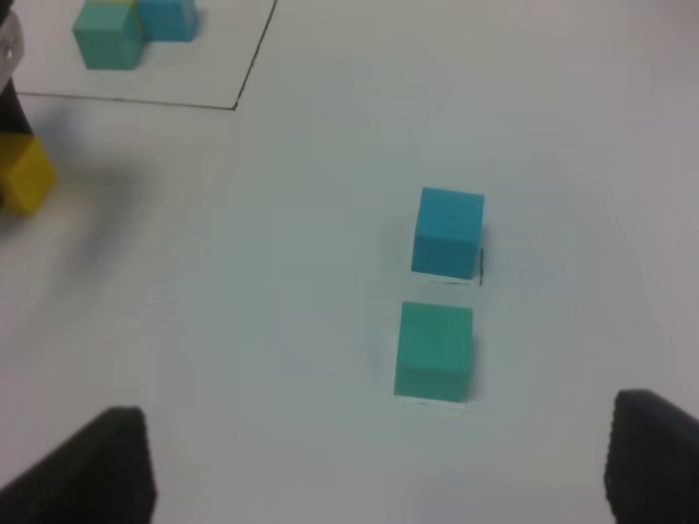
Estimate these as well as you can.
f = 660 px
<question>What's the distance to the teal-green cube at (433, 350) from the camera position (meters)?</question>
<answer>0.360</answer>
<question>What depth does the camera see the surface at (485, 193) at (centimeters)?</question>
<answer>48.4</answer>
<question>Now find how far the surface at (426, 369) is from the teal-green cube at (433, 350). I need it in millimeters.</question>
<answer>11</answer>
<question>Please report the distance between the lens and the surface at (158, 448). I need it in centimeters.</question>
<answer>36.4</answer>
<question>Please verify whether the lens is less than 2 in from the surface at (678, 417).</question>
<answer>No</answer>
